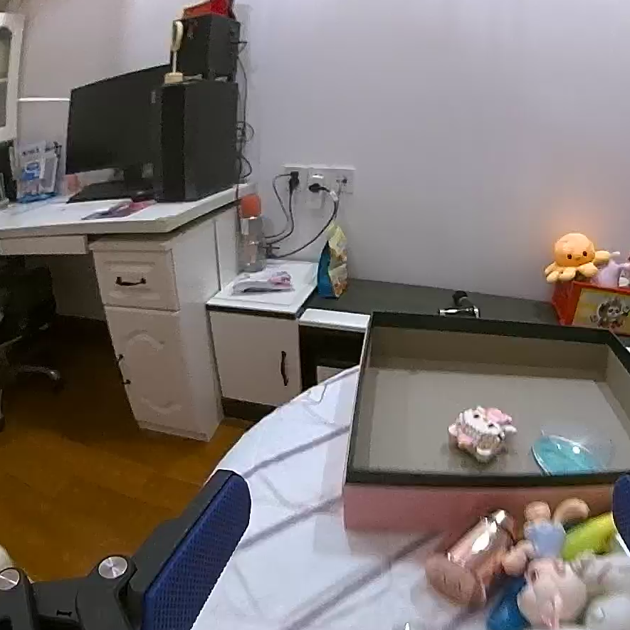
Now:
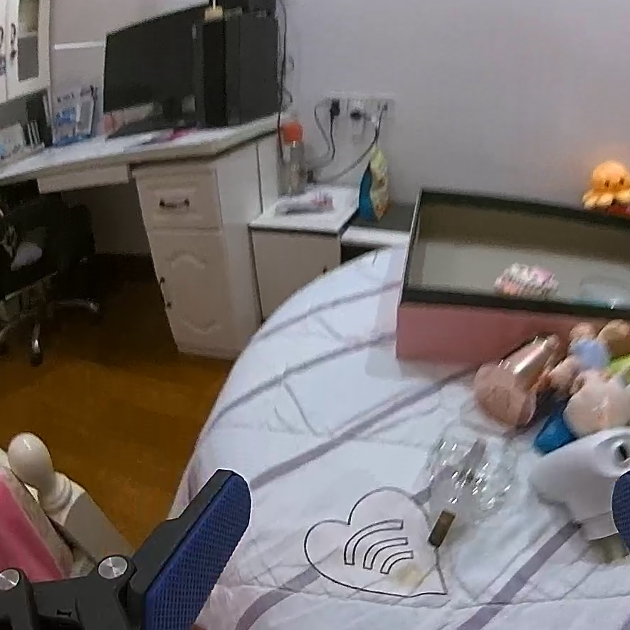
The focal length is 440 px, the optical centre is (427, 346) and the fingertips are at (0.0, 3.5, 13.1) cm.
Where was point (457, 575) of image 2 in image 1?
out of view
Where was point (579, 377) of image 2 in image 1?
[533, 568]
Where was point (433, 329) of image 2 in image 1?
[381, 506]
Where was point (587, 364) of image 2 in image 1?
[541, 552]
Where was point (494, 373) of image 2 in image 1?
[444, 563]
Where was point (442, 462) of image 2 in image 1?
out of view
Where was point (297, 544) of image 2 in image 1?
out of view
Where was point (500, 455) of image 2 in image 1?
out of view
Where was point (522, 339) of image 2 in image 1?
[474, 515]
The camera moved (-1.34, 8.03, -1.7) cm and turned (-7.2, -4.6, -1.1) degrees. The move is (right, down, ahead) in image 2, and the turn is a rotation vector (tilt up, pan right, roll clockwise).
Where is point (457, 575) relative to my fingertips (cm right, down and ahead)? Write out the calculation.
Same point in image 1: out of view, so can't triangulate
Estimated depth ≈ 18.4 cm
Right of the camera ≈ 1.4 cm
Down from the camera ≈ 10.6 cm
From the fingertips = (right, down, depth) - fingertips = (1.4, 10.6, 18.4) - (0.0, 3.5, 13.1) = (1.4, 7.1, 5.3) cm
Between the fingers? no
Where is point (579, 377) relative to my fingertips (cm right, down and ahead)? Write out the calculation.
Same point in image 1: (533, 568)
Lens distortion: too large to triangulate
Estimated depth ≈ 24.8 cm
Right of the camera ≈ 9.0 cm
Down from the camera ≈ 1.9 cm
From the fingertips = (right, down, depth) - fingertips = (9.0, 1.9, 24.8) - (0.0, 3.5, 13.1) = (9.0, -1.6, 11.7) cm
Between the fingers? no
